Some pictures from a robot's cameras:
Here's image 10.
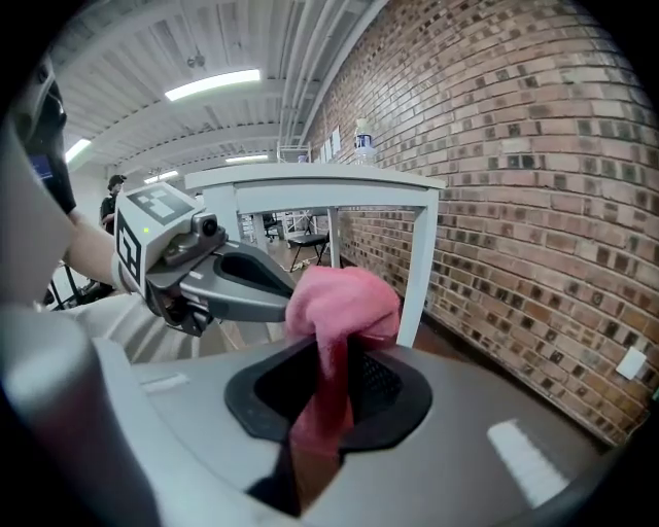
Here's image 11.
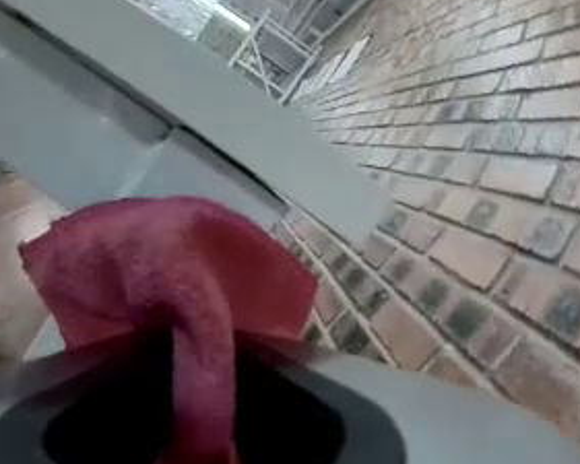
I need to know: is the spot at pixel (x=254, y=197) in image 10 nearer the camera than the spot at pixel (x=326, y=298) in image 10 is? Nope
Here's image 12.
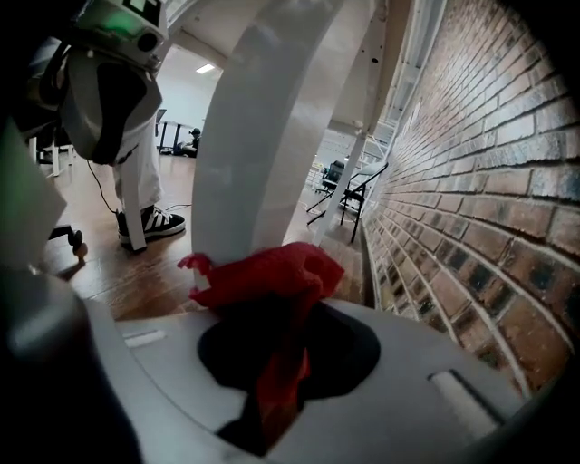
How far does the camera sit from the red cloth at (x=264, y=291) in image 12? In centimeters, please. 8.5 cm
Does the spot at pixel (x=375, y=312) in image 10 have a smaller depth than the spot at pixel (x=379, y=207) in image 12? Yep
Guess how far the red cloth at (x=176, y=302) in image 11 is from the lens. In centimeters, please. 8.3 cm
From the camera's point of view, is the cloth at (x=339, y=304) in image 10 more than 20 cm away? Nope
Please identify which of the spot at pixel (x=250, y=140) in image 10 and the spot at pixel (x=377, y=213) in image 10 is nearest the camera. The spot at pixel (x=377, y=213) in image 10
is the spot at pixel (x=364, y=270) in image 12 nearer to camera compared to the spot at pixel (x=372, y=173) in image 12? Yep
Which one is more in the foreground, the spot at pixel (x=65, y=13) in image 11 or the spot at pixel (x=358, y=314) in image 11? The spot at pixel (x=65, y=13) in image 11
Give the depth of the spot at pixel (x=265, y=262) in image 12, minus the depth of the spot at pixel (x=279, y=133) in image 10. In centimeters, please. -285.4 cm
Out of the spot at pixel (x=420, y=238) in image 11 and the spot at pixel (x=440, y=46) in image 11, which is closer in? The spot at pixel (x=420, y=238) in image 11
